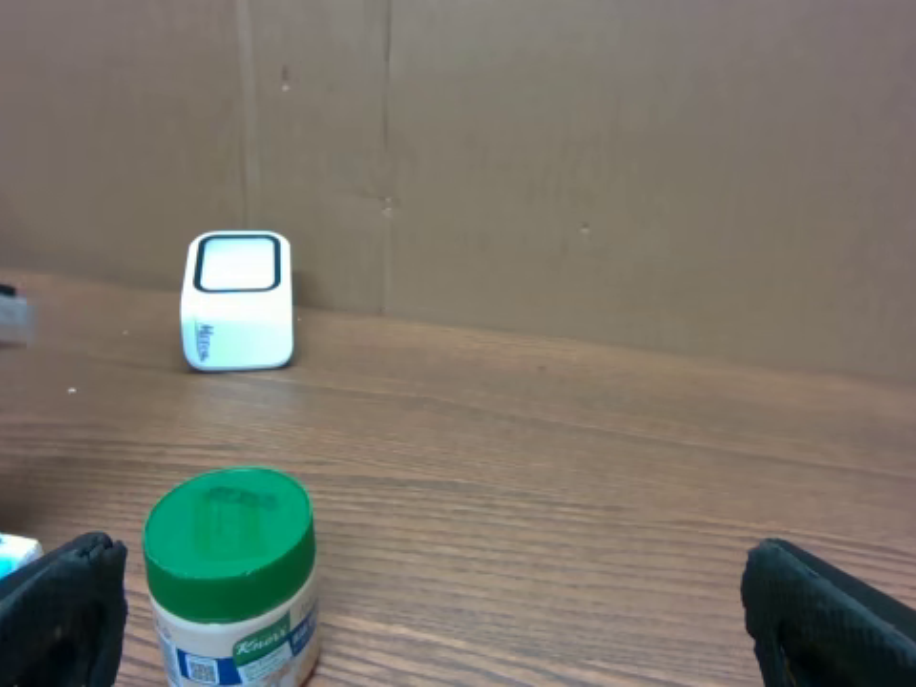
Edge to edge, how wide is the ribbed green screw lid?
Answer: 0.06 m
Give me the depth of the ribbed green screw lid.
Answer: 0.25 m
